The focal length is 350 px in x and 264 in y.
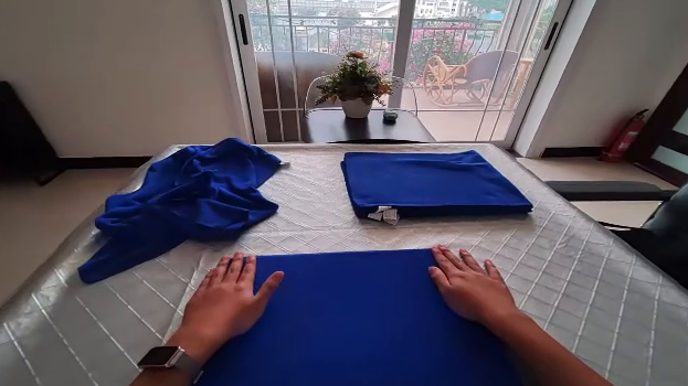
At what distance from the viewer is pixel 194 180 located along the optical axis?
0.701 meters

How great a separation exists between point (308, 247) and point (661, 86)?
2.684 meters

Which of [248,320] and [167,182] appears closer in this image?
[248,320]

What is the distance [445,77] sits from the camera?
11.327ft

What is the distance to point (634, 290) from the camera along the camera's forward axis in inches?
19.74

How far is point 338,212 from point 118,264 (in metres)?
0.354

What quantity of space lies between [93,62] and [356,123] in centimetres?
134.8

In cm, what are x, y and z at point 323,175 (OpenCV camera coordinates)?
(-4.6, -5.4, 78.4)

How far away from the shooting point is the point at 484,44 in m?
4.338

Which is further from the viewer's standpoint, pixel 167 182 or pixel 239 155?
pixel 239 155

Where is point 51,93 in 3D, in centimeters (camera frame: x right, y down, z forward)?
(-142.0, -64.1, 171.1)

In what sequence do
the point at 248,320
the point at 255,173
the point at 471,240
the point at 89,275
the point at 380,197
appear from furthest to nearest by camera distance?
1. the point at 255,173
2. the point at 380,197
3. the point at 471,240
4. the point at 89,275
5. the point at 248,320

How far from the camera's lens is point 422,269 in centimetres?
52.3

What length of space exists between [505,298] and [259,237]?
0.380 meters

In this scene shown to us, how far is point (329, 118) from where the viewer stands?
1.221 meters

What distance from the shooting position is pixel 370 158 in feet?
2.740

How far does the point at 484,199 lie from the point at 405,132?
0.589 m

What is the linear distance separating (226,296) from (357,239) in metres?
0.232

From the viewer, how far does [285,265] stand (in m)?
0.524

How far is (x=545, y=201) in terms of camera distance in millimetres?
707

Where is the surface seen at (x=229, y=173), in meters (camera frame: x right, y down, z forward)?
(-0.247, -0.058, 0.762)

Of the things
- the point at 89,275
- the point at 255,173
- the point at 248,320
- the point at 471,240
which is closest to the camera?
the point at 248,320

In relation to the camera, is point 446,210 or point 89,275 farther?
point 446,210
